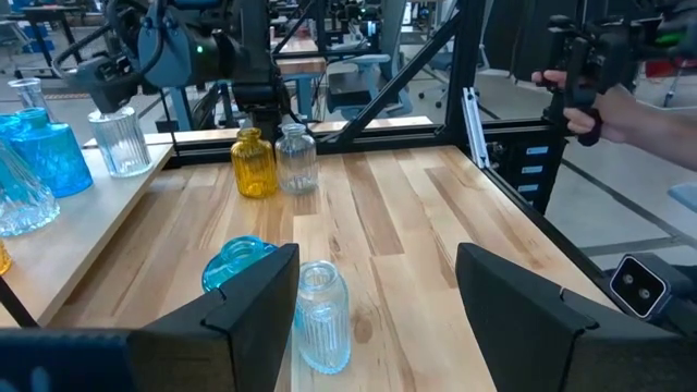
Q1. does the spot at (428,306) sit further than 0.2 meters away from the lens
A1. Yes.

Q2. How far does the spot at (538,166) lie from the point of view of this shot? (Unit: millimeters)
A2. Approximately 723 millimeters.

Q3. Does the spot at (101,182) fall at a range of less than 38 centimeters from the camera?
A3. No.

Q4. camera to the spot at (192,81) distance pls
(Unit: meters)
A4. Approximately 0.370 meters.

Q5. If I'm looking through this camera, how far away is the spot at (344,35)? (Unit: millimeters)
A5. Approximately 1959 millimeters.

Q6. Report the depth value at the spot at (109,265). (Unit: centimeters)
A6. Approximately 41.5 centimeters.

